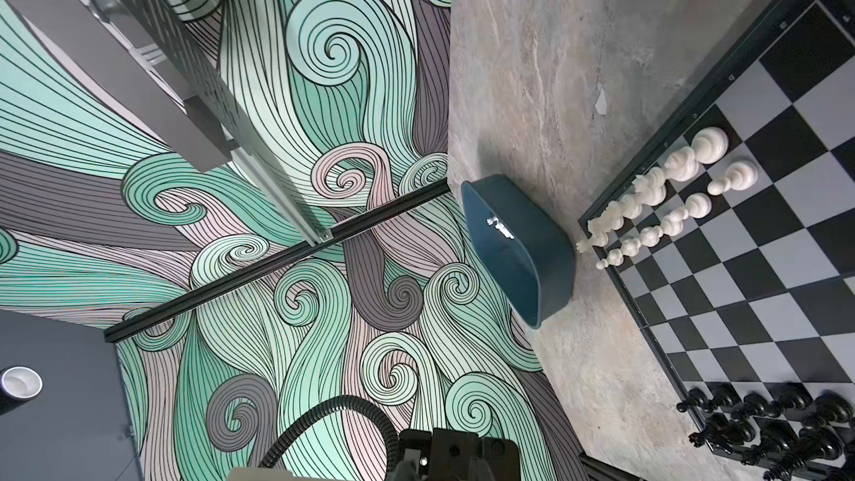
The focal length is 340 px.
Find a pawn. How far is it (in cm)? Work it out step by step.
Pixel: (741, 176)
Edge pixels: (713, 181), (758, 172)
Size in pixels = sqrt((758 - 713)^2 + (181 - 172)^2) = 46 px
Real size ≈ 2.5 cm
Depth = focal length * real size / size in pixels = 340 * 2.5 / 46 = 18.5 cm
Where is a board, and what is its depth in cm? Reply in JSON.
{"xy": [764, 299], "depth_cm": 21.6}
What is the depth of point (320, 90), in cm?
56.1
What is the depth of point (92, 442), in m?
0.74
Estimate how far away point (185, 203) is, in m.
0.63
